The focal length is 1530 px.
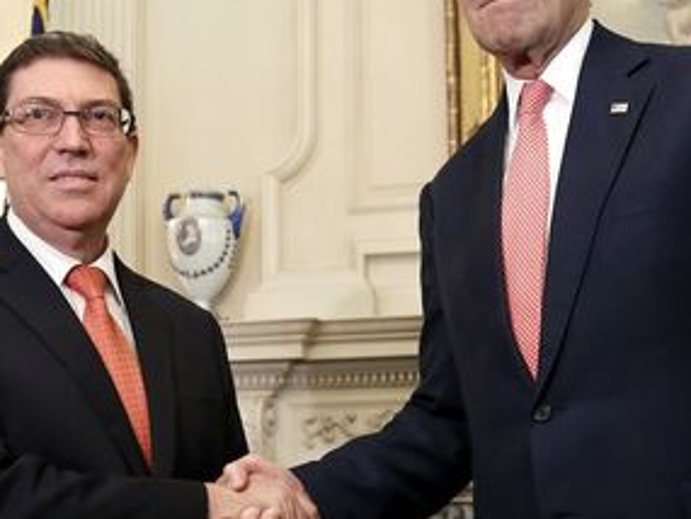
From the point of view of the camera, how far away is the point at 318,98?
4.25m

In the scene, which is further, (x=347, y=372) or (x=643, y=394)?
(x=347, y=372)

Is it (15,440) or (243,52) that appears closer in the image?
(15,440)

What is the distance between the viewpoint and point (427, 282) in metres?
1.97

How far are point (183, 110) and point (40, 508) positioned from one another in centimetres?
297

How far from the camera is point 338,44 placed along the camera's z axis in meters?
4.26

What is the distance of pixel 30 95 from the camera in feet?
5.83

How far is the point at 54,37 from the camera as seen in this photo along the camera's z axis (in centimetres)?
183

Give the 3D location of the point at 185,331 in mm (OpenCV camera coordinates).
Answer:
(-197, 89, 1882)

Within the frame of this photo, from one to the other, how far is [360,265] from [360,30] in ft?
2.17

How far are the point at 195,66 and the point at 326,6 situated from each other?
0.43 metres

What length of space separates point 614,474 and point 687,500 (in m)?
0.08

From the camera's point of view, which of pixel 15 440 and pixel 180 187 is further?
pixel 180 187

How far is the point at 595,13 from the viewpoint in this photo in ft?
13.1

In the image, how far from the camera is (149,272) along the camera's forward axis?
4417 mm

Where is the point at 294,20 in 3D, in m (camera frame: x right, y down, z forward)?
(-0.14, -0.67, 4.35)

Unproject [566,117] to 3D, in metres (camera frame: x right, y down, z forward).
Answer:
(0.25, -0.16, 1.76)

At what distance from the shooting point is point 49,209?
1.75m

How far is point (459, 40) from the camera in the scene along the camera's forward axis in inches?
162

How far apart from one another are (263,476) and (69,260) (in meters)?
0.34

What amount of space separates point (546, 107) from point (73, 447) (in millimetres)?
660
